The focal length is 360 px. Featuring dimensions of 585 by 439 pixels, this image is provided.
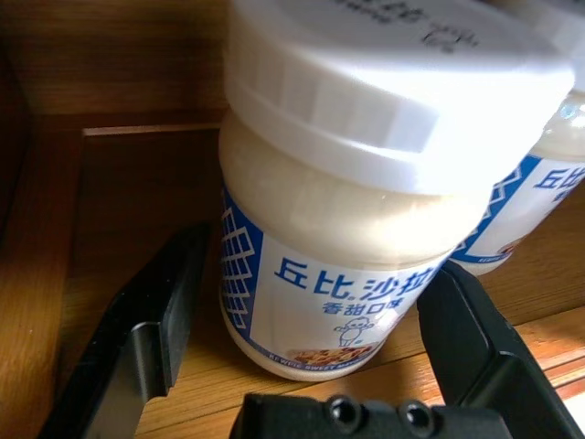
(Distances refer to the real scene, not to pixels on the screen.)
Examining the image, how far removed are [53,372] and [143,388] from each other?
0.147 feet

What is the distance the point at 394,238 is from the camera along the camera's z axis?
0.206 feet

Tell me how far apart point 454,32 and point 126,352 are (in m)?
0.083

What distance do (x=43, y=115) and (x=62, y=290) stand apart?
112 mm

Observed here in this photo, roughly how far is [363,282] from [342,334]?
22 mm

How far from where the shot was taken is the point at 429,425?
6.1 centimetres

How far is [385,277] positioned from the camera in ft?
0.228

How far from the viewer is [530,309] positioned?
147mm

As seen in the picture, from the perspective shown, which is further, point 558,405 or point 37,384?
point 37,384

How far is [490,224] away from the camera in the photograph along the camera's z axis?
122 millimetres

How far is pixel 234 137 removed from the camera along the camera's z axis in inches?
2.68

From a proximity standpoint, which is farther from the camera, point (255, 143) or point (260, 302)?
point (260, 302)

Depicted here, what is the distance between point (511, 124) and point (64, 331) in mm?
130

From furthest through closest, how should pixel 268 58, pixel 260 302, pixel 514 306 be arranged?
pixel 514 306
pixel 260 302
pixel 268 58

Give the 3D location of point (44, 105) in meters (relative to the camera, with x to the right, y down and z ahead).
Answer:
(-0.125, -0.058, 0.181)

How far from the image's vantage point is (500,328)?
0.078 metres

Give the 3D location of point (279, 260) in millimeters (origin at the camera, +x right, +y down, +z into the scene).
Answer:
(-2, 8, 73)

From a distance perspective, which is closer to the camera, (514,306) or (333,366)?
(333,366)

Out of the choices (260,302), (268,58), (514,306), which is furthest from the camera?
(514,306)

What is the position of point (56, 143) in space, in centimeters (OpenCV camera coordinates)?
(-11.5, -3.8, 17.5)

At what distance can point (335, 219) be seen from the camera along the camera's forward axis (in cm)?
6.1

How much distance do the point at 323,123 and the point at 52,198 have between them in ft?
0.471

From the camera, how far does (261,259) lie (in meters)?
0.075
